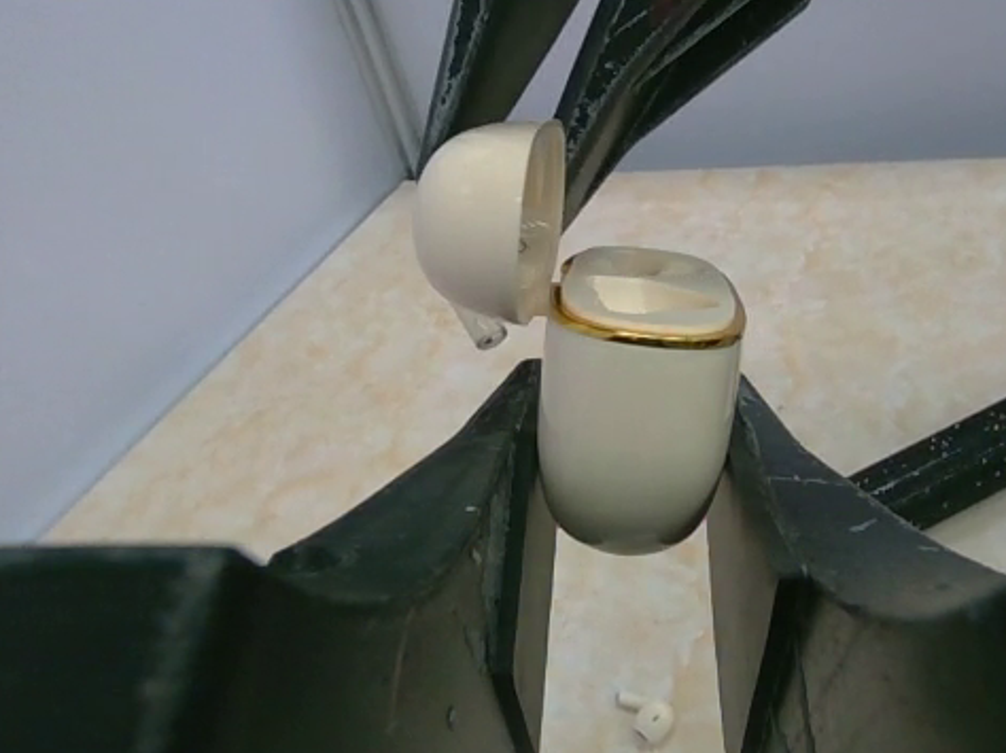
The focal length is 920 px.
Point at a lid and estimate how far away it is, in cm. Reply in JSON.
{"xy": [491, 179], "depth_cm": 9.8}
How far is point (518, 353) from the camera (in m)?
0.66
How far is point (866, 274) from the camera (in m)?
0.65
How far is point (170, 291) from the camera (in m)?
0.72
